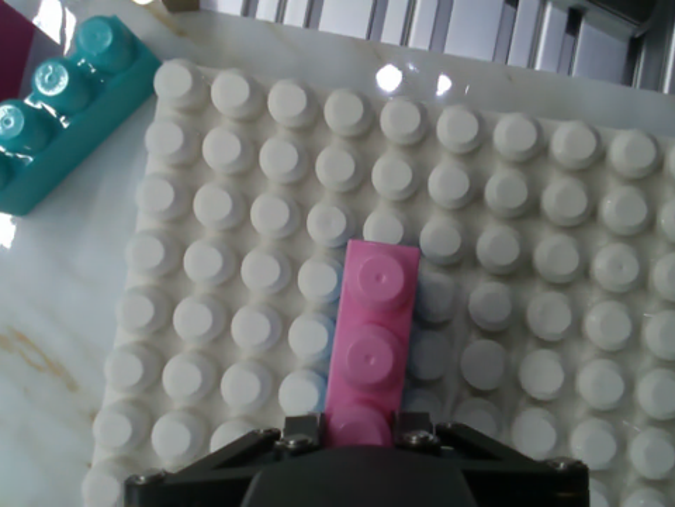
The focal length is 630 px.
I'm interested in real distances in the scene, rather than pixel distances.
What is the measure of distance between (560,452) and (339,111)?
0.219 meters

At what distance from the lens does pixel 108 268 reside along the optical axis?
15.47 inches

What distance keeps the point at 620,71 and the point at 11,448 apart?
43.3cm

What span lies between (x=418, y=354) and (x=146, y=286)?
6.05 inches

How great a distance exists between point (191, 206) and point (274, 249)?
0.052 m

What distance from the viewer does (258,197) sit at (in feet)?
1.156

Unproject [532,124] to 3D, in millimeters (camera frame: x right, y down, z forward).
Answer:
(105, -70, 339)

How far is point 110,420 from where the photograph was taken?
1.140 feet

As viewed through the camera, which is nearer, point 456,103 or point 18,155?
point 18,155

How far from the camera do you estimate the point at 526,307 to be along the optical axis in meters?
0.344

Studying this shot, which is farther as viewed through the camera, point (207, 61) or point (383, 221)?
point (207, 61)

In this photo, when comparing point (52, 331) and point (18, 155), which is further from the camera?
point (52, 331)

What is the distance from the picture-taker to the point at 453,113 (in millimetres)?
342

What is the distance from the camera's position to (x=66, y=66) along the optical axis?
341 millimetres

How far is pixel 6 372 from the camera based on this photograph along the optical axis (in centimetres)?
39.4

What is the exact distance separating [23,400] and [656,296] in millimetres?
370

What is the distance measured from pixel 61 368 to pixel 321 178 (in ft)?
0.642

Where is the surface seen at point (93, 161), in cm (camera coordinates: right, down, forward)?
(-14.9, -5.6, 39.7)

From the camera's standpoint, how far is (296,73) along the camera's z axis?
0.393 meters

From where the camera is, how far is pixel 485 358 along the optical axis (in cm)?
34.0

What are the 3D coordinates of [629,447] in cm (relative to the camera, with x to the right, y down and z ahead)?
(15.6, 10.3, 33.4)
